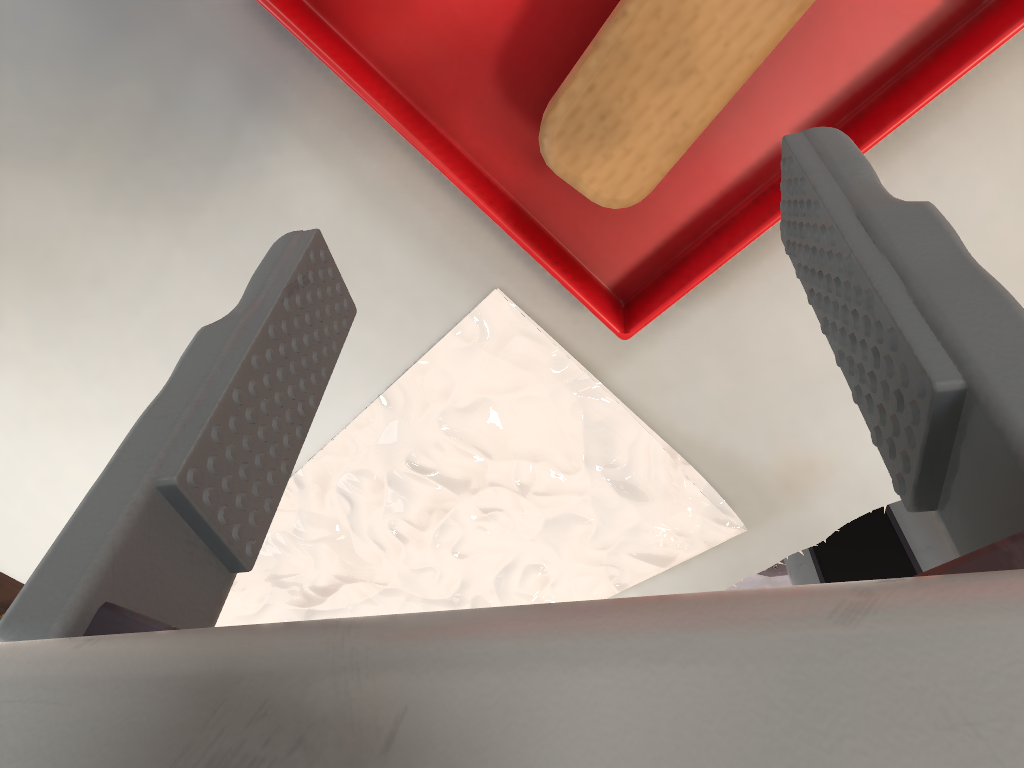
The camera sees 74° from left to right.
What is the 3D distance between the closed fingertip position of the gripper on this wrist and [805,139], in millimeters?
51

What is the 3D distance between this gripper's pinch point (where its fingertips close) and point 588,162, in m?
0.050

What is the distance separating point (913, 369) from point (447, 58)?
0.563 feet

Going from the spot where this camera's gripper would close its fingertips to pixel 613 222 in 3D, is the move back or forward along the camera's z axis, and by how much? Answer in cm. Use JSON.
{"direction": "forward", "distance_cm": 8.5}

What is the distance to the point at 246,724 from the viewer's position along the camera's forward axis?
0.048 meters

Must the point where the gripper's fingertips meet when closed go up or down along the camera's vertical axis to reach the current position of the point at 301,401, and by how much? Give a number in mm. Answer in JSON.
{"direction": "down", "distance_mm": 36}

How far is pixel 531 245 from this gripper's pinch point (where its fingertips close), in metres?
0.074

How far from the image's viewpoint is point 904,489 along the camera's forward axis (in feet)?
0.280

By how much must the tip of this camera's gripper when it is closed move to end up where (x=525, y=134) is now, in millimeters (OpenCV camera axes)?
(-3, -46, 72)

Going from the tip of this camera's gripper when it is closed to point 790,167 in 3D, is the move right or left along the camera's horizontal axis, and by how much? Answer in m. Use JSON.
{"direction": "right", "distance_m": 0.041}

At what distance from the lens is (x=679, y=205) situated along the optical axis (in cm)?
22.2

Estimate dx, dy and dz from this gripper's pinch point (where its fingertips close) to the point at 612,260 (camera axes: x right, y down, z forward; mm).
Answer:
(27, -10, 93)

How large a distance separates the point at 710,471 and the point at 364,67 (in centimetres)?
20.1

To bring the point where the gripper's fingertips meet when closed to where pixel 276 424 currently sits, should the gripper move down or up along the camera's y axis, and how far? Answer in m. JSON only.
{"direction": "down", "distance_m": 0.039}

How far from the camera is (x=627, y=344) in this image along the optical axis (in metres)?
0.257

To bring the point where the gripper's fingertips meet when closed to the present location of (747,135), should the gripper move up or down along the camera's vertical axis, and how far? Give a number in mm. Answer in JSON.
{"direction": "up", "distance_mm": 43}

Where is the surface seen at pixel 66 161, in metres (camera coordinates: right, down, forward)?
(-0.155, -0.077, 0.237)

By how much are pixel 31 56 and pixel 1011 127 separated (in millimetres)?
304

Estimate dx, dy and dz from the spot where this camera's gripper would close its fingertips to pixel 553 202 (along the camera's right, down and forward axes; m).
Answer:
(0.007, -0.027, 0.083)

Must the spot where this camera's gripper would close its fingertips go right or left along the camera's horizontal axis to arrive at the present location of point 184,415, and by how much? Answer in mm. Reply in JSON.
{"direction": "left", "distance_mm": 55}
